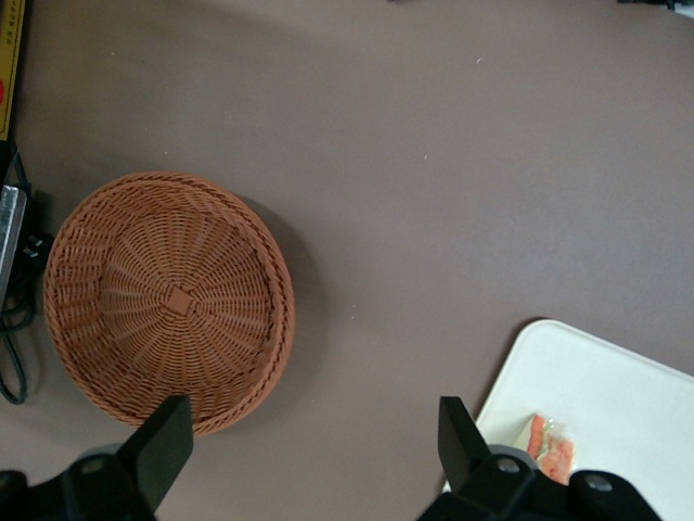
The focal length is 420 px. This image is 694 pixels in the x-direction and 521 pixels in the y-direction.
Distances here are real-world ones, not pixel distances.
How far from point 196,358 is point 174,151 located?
9.66 inches

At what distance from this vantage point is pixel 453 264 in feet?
1.53

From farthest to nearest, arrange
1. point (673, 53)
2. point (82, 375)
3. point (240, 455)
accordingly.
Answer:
1. point (240, 455)
2. point (82, 375)
3. point (673, 53)

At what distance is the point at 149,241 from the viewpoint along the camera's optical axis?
49.3cm

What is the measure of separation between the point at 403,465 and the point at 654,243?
0.37 meters

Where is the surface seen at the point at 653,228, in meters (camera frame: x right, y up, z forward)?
(0.318, 0.040, 0.437)

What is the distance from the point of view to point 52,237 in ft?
1.70

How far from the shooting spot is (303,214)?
0.48 m

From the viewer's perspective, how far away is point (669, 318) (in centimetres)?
44.4

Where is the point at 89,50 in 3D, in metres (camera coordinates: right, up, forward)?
(-0.305, 0.252, 0.489)

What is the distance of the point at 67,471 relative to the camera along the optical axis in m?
0.10

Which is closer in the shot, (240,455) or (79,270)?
(79,270)

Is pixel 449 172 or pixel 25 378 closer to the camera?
pixel 449 172

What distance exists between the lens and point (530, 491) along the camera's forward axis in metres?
0.10

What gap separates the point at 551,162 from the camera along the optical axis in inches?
17.42

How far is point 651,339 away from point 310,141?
42.8 cm

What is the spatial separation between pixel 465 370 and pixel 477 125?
27.1cm
